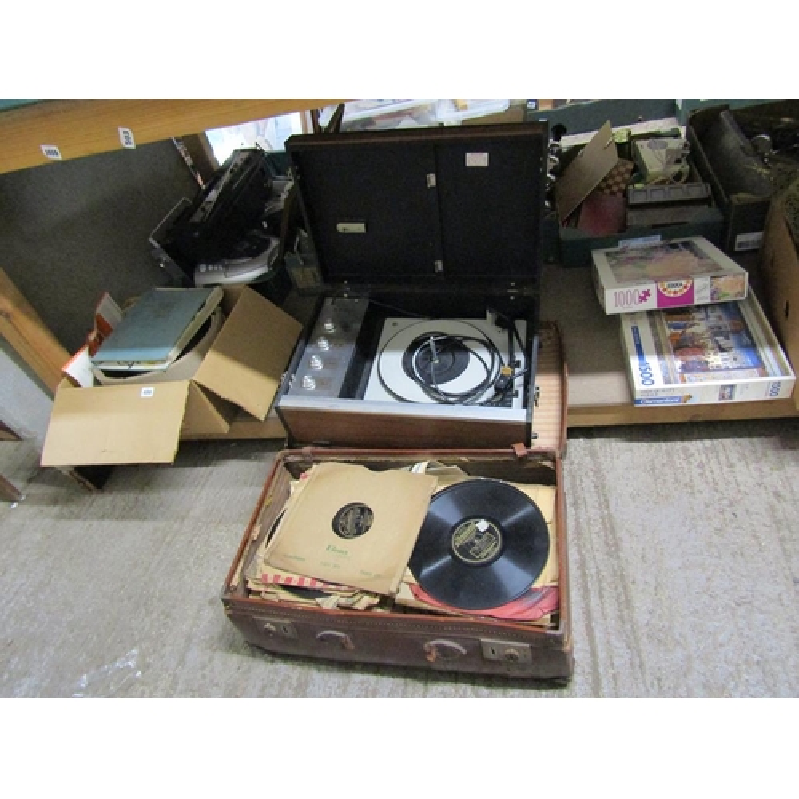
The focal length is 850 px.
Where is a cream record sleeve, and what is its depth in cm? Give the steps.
Pixel: (352, 526)
Edge pixels: (264, 553), (429, 502)
Apparent span = √((429 − 264)² + (553 − 502)²) = 173 px
Real span ≈ 30.2 cm
Distance = focal length × real span / apparent span = 850 × 30.2 / 173 = 148.4 cm
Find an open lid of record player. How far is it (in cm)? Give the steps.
Pixel: (424, 206)
Edge pixels: (299, 197), (542, 210)
Apparent span = √((542 − 299)² + (210 − 197)²) = 243 px
Real span ≈ 46.3 cm
Distance = focal length × real span / apparent span = 850 × 46.3 / 243 = 162.0 cm
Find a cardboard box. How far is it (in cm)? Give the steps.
Pixel: (182, 400)
Edge pixels: (42, 461), (301, 329)
Apparent span = √((301 − 42)² + (461 − 329)²) = 291 px
Real span ≈ 58.2 cm
Distance = focal length × real span / apparent span = 850 × 58.2 / 291 = 170.0 cm
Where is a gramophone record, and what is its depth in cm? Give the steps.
Pixel: (480, 545)
Edge pixels: (421, 585), (537, 505)
Apparent span = √((537 − 421)² + (585 − 505)²) = 141 px
Real span ≈ 24.2 cm
Distance = focal length × real span / apparent span = 850 × 24.2 / 141 = 145.9 cm
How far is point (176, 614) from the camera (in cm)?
160.1
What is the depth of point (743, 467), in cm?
162.2
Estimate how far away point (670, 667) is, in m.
1.42
